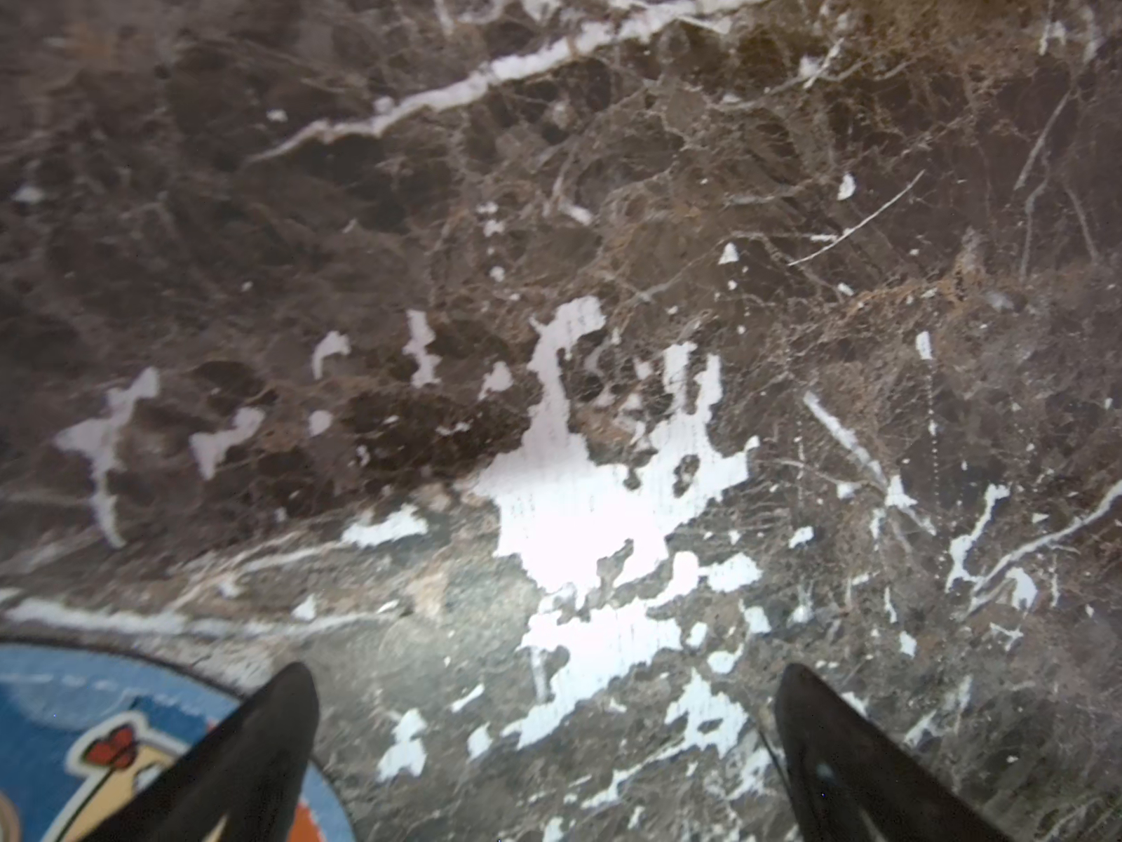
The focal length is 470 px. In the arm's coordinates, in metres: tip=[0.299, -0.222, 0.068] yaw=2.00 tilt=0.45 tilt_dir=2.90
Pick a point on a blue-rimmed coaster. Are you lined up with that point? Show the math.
Blue-rimmed coaster: at (27, 732)
Where the gripper would land: (494, 566)
Gap right in the picture ≈ -0.123 m
Gap up in the picture ≈ -0.027 m
Picture right, in the arm's axes = (cos(yaw), sin(yaw)) = (cos(2.00), sin(2.00)) = (-0.416, 0.909)
Picture up, in the arm's axes = (-sin(yaw), cos(yaw)) = (-0.909, -0.416)
Move = gap right × picture right + gap up × picture up = -0.123 × (-0.416, 0.909) + (-0.027) × (-0.909, -0.416) = (0.076, -0.101) m
Goal = tip + move = (0.299, -0.222) + (0.076, -0.101) = (0.375, -0.323) m
Length of the move = √(0.076² + (-0.101)²) = 0.126 m
Lined up (within 0.02 m)? 0.126 ≥ 0.02, so no
